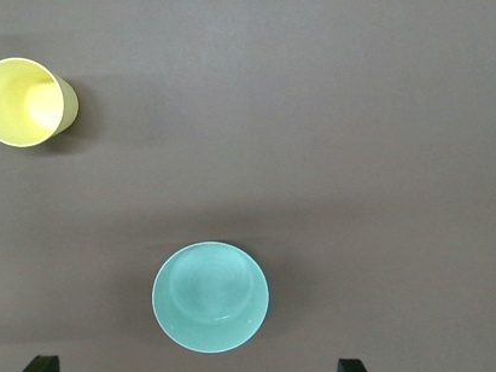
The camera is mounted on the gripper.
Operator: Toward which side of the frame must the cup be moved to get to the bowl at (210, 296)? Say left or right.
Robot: right
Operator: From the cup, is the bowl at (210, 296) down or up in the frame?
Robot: down
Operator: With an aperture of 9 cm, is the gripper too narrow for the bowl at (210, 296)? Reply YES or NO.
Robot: YES
